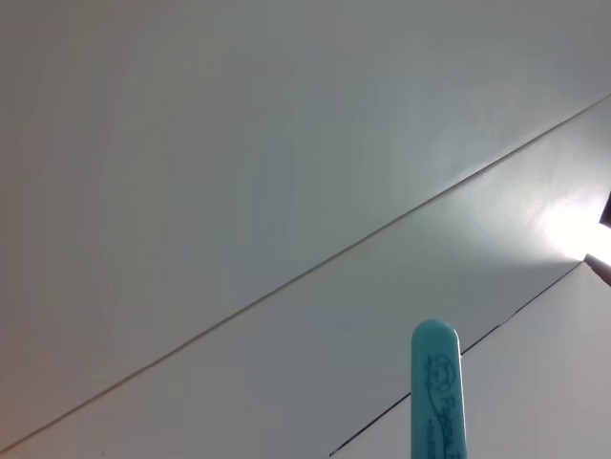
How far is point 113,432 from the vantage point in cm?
52.8

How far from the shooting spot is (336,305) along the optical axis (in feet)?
2.123

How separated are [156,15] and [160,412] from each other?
37.0cm

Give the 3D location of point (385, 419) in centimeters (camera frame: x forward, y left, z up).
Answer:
(89.9, -13.3, -28.8)

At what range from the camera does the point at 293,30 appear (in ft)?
1.336

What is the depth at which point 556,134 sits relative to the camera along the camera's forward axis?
73.6 cm

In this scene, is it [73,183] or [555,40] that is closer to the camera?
[73,183]

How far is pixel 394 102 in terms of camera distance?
515mm

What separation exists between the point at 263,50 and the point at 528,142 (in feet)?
1.397

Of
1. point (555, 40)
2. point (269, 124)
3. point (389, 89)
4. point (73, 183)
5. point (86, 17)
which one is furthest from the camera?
point (555, 40)

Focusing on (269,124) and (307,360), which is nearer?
(269,124)

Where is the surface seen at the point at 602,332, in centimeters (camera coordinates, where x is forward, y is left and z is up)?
(100.0, -51.8, -17.1)

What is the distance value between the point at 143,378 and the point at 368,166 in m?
0.278

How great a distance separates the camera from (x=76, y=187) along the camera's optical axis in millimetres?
374

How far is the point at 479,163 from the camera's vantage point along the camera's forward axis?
0.659 m

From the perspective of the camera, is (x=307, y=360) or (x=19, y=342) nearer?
(x=19, y=342)

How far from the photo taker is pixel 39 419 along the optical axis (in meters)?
0.464

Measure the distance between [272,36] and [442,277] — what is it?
1.526 ft

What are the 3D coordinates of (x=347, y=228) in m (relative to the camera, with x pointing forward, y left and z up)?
(0.578, -0.049, 0.004)

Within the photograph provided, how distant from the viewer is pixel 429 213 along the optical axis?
0.657m

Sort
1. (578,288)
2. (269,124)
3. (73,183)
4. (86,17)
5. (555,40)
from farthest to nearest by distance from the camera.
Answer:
(578,288) → (555,40) → (269,124) → (73,183) → (86,17)

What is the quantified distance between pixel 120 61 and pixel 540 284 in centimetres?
87.1

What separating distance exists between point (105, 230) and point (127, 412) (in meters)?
0.204
